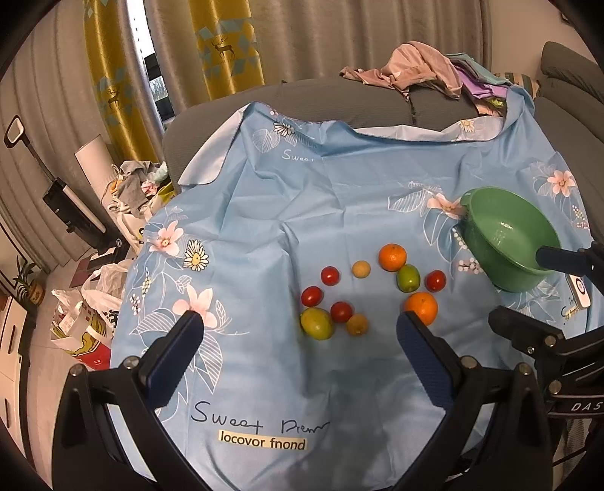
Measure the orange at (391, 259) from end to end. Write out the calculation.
Physical size: about 4.1 cm
Edge pixels: (389, 271), (395, 243)
Size in pixels = sqrt((395 - 389)^2 + (271 - 243)^2) = 29 px
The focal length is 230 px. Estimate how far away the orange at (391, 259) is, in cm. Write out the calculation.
Depth = focal length * physical size / size in pixels = 230 * 4.1 / 29 = 32.5 cm
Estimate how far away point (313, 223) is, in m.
0.391
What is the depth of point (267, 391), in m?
0.230
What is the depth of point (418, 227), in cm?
37.0
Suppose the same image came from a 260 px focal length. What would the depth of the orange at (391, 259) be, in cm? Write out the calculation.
Depth = focal length * physical size / size in pixels = 260 * 4.1 / 29 = 36.8 cm
